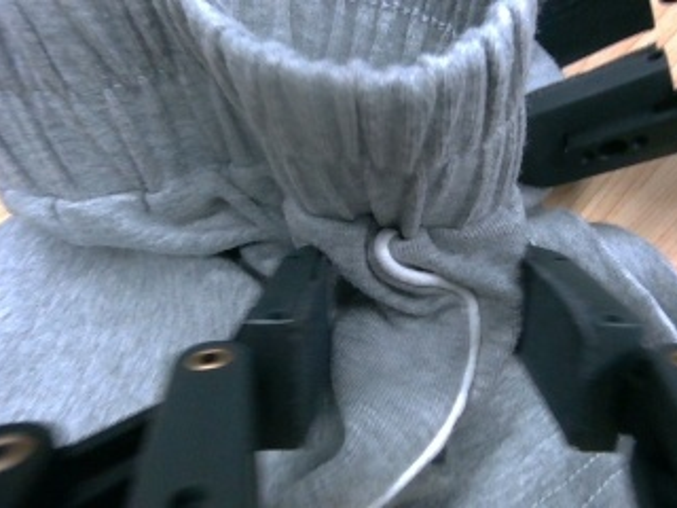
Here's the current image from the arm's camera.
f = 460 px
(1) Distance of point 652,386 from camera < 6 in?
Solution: yes
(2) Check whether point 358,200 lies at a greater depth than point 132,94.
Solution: no
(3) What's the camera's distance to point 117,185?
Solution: 3.8 in
